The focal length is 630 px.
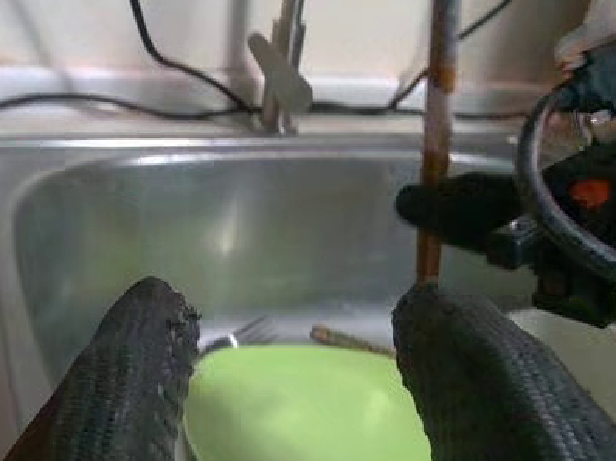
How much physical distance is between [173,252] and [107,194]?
76 millimetres

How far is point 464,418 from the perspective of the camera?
0.079 m

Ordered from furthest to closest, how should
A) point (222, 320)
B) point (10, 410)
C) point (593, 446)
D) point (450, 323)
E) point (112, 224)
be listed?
point (222, 320), point (112, 224), point (10, 410), point (450, 323), point (593, 446)

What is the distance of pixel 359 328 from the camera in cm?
59.2

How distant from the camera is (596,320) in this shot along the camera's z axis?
0.208 metres

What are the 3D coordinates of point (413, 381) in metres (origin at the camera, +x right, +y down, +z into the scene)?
(0.016, 0.024, 0.098)

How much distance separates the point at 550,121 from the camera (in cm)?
20.0

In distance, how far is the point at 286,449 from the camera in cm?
42.1

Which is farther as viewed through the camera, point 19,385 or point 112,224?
point 112,224

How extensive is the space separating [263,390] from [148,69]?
28.5cm

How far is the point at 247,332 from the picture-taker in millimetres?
540

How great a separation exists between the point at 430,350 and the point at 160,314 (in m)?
0.039

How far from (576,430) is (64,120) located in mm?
484

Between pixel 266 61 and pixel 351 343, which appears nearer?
pixel 266 61

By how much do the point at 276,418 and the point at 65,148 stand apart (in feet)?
0.802

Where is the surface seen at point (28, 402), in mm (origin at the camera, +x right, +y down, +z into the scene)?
(-93, 57, 197)

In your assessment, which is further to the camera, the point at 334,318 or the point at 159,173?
the point at 334,318

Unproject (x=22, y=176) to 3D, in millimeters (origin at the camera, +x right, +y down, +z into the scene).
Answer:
(-178, -34, 379)

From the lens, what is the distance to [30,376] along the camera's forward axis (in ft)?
0.690

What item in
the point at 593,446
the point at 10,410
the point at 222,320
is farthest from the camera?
the point at 222,320

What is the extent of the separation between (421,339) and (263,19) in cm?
51.0

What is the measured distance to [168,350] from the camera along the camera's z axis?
83 mm

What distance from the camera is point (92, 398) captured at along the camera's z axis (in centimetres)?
6.7
